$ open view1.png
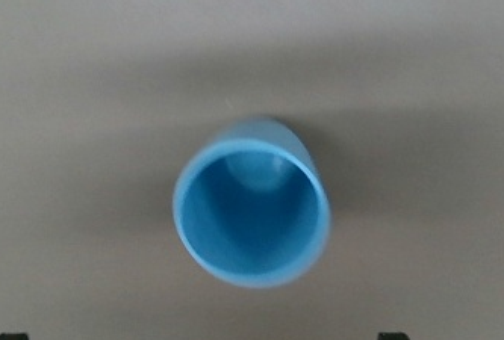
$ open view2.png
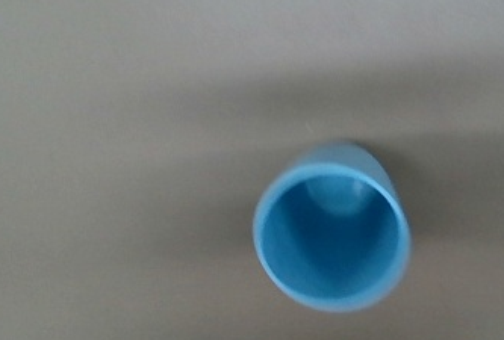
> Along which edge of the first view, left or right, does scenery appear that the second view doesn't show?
right
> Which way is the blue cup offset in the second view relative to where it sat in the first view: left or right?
right
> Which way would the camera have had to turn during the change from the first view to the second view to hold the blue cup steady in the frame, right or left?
right
